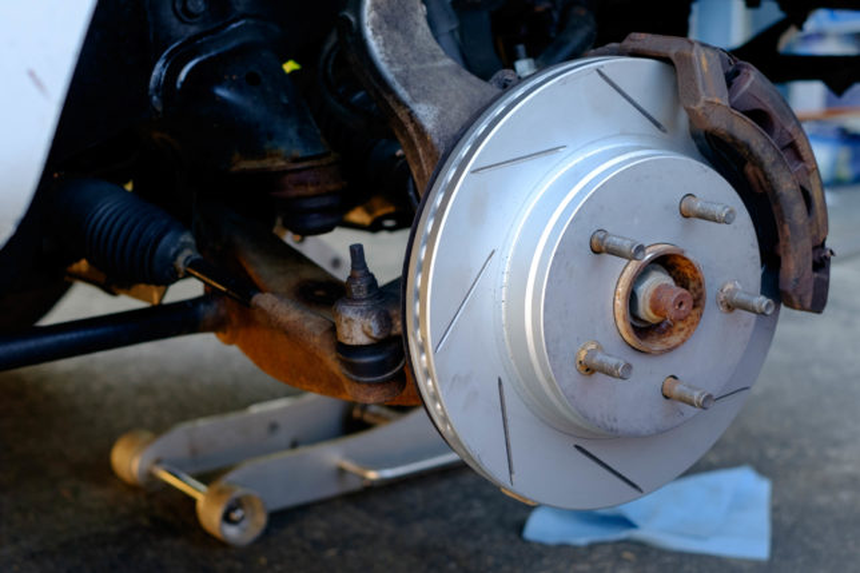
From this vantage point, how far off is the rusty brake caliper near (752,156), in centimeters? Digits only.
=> 97.9
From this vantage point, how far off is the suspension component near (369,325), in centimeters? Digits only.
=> 96.8
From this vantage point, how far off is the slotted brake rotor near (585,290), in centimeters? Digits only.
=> 93.4
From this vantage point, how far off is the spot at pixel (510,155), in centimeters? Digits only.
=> 93.3
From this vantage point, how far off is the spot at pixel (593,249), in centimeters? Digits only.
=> 93.1
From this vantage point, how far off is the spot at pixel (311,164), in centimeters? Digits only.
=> 111.7
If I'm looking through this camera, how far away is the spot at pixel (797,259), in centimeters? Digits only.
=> 101.1
